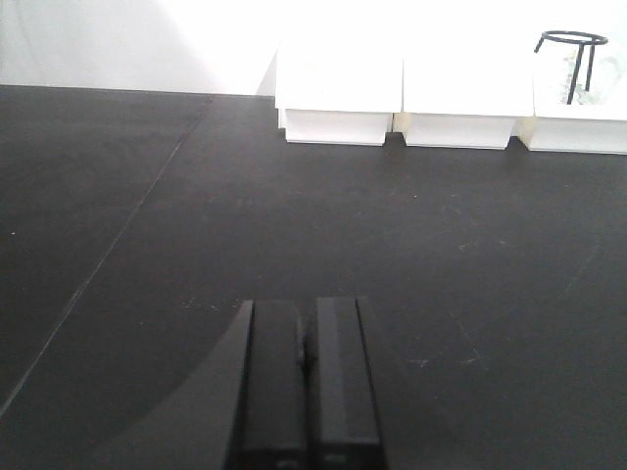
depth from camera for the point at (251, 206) The depth is 48.3 cm.
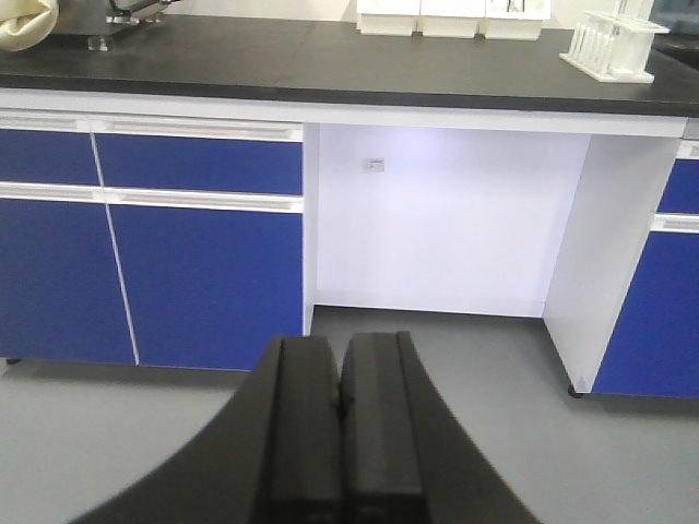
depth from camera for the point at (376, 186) The depth is 138.4 cm.
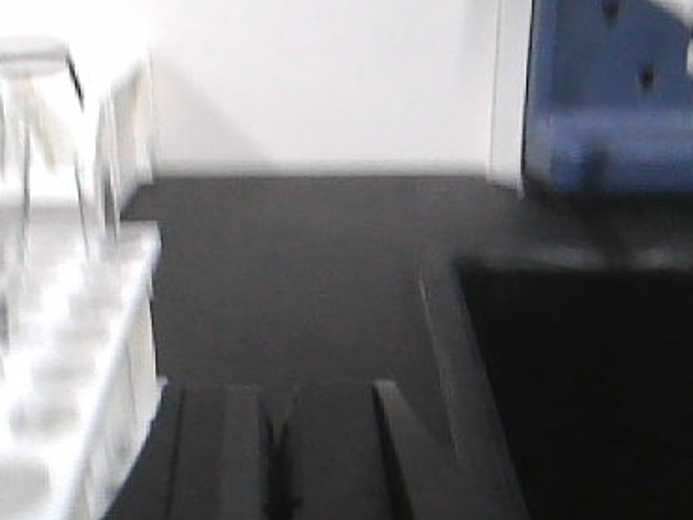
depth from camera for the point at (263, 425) The depth is 10.6 cm.
